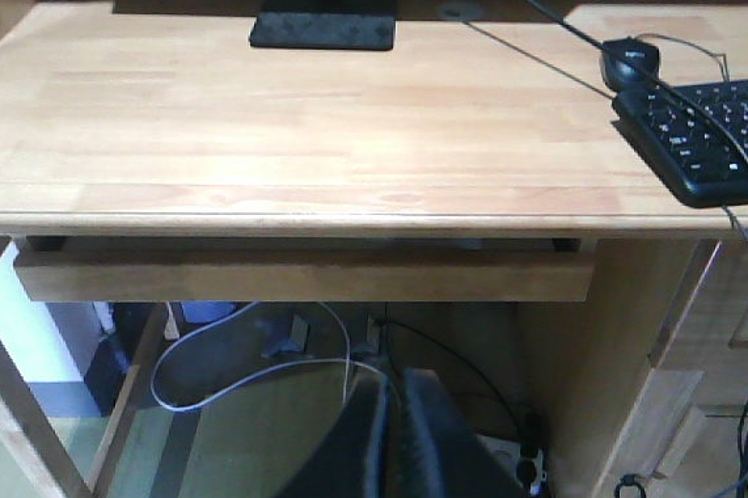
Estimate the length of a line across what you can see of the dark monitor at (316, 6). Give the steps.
Actual size ≈ 16.9 cm
Edges: (263, 5), (395, 8)
Apparent size = √((395 - 263)² + (8 - 5)²) = 132 px
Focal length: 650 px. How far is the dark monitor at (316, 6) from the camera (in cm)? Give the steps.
Depth = focal length × actual size / apparent size = 650 × 16.9 / 132 = 83.2 cm
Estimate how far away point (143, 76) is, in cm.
70.2
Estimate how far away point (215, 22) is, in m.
0.81
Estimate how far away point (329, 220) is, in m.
0.55
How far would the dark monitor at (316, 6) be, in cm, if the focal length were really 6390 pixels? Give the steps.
Depth = focal length × actual size / apparent size = 6390 × 16.9 / 132 = 818.1 cm
